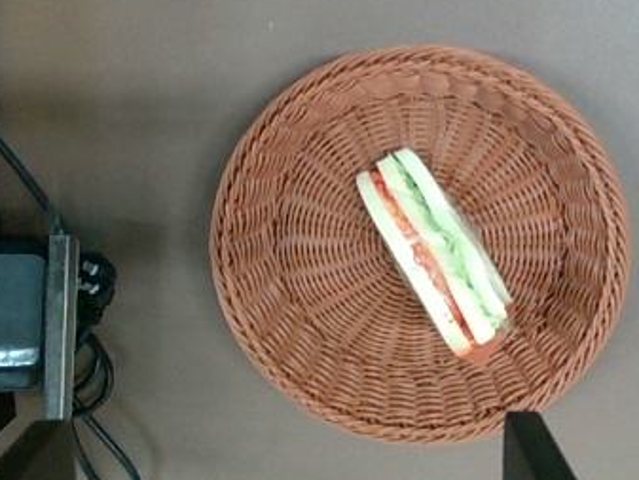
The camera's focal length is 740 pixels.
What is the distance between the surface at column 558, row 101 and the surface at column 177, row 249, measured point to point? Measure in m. ~0.317 m
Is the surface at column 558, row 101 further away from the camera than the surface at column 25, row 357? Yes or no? no
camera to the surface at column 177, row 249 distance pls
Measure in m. ~0.602 m
